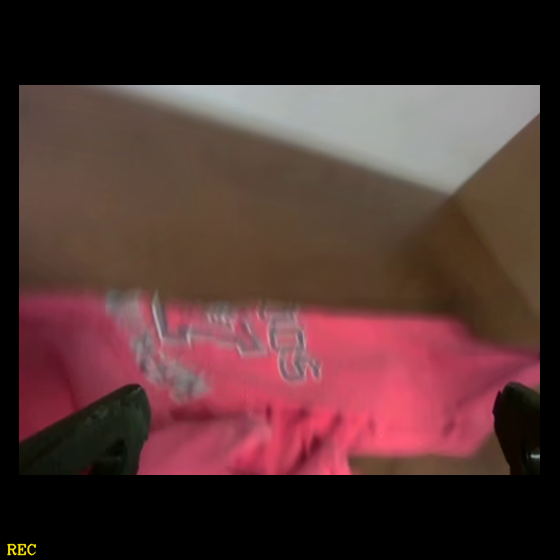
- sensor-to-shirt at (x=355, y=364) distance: 413 millimetres
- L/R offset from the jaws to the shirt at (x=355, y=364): Right 35 millimetres
